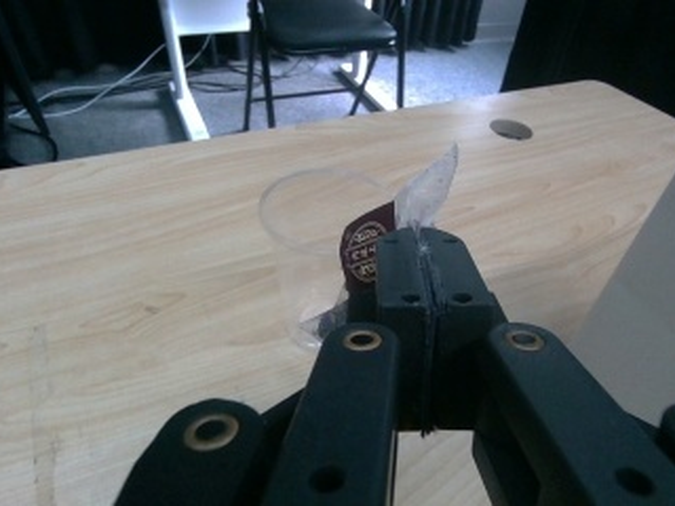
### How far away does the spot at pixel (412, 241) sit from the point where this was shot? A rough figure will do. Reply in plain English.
0.1 meters or so.

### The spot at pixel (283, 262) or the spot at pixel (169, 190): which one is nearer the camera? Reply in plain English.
It looks like the spot at pixel (283, 262) is nearer.

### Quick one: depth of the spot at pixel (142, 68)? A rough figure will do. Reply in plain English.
It's 1.9 meters away.

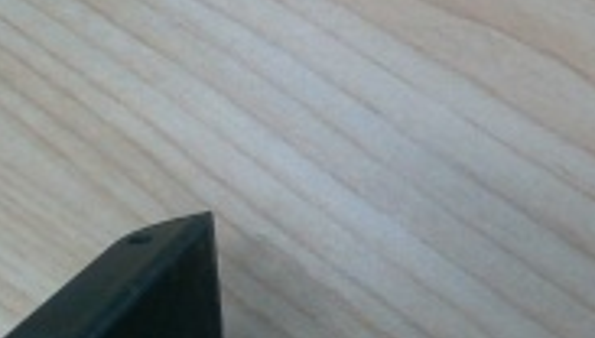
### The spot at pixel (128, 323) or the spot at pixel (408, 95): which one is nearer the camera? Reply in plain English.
It looks like the spot at pixel (128, 323) is nearer.

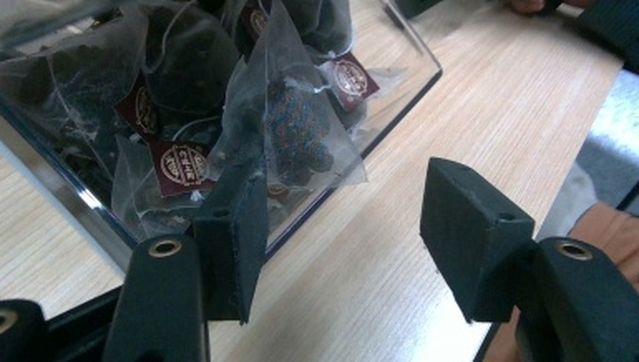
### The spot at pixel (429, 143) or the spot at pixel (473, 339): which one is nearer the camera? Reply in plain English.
It looks like the spot at pixel (473, 339) is nearer.

